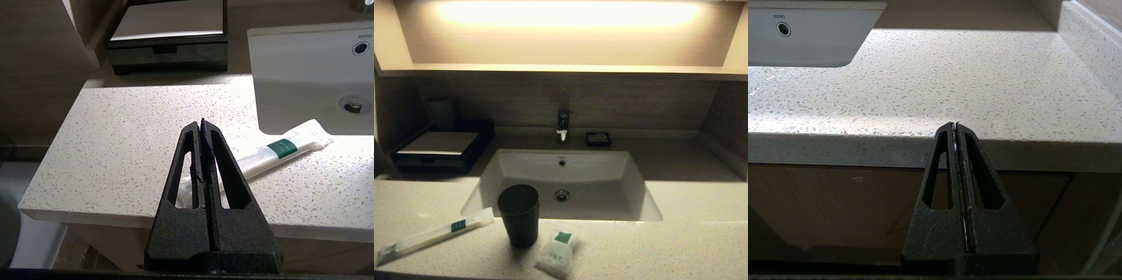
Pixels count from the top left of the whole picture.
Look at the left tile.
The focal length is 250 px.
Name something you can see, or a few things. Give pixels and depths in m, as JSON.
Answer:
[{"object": "box", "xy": [167, 50], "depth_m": 0.436}, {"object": "long packet", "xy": [272, 154], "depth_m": 0.317}]

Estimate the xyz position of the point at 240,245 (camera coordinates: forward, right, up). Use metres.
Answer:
(0.070, 0.015, -0.029)

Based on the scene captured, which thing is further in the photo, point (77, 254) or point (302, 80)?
point (302, 80)

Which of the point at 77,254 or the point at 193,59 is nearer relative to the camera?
the point at 193,59

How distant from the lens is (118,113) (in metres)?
0.416

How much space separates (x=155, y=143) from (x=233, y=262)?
307 mm

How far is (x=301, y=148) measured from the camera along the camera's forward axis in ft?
1.055

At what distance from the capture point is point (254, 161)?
0.315m

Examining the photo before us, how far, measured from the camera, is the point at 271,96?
612mm

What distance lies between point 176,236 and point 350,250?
0.411 metres

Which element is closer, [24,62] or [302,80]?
[24,62]

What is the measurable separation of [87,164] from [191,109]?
17.7 cm

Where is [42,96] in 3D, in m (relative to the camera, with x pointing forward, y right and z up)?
(0.591, -0.347, 0.104)

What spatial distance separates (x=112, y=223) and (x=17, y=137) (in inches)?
23.78

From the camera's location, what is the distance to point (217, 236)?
0.073 meters

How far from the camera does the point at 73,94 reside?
0.578 meters

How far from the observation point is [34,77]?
54.5 centimetres

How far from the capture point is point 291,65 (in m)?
0.589
